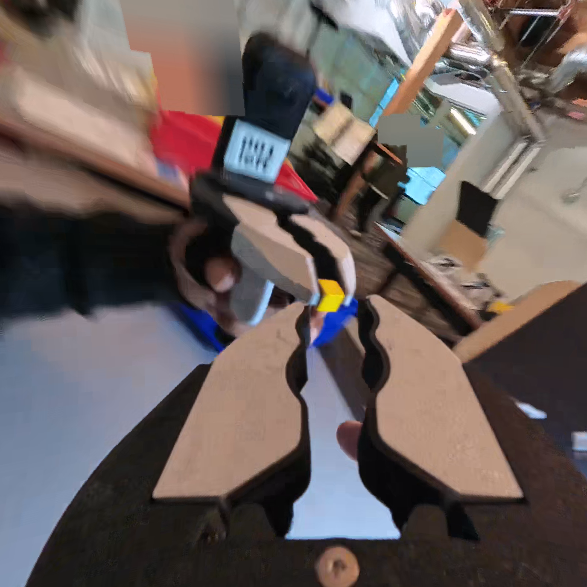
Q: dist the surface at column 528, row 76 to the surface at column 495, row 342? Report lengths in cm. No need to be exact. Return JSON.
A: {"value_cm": 489}
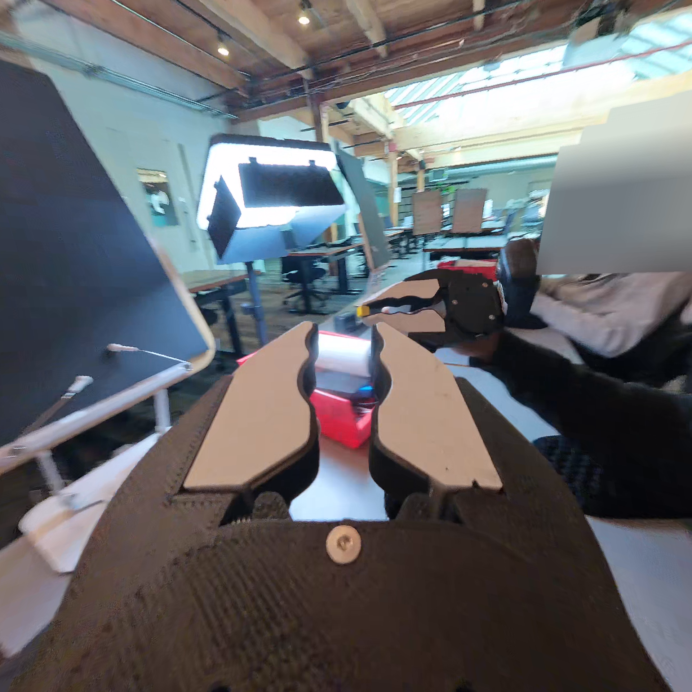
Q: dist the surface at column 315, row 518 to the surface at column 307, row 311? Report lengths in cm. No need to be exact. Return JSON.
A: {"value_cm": 347}
